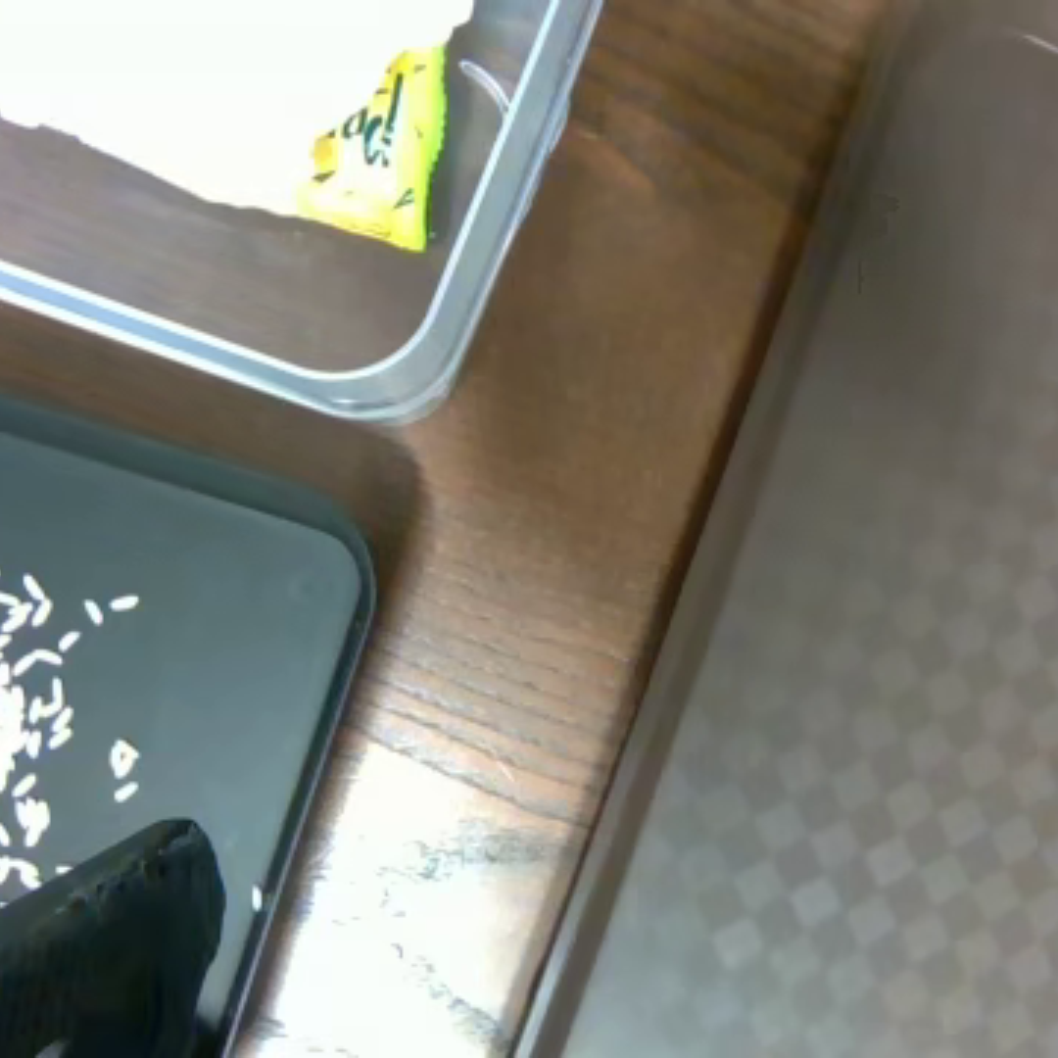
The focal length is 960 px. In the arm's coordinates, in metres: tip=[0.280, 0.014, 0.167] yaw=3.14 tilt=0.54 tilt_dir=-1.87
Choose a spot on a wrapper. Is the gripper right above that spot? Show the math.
Wrapper: at (383, 133)
Going straight down, the gripper lands at: (554, 687)
Error right in the image ≈ -0.047 m
Error up in the image ≈ 0.143 m
Image right, in the arm's axes = (cos(yaw), sin(yaw)) = (cos(3.14), sin(3.14)) = (-1.000, 0.002)
Image up, in the arm's axes = (-sin(yaw), cos(yaw)) = (-0.002, -1.000)
Move = error right × image right + error up × image up = -0.047 × (-1.000, 0.002) + 0.143 × (-0.002, -1.000) = (0.047, -0.143) m
Goal = tip + move = (0.280, 0.014) + (0.047, -0.143) = (0.327, -0.129) m
Length of the move = √(0.047² + (-0.143)²) = 0.151 m
Lined up (within 0.02 m)? 0.151 ≥ 0.02, so no
